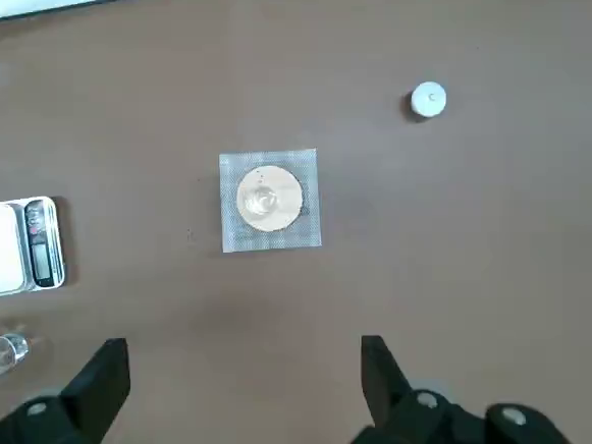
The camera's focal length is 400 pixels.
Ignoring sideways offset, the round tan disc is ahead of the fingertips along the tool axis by thirty-five centimetres.
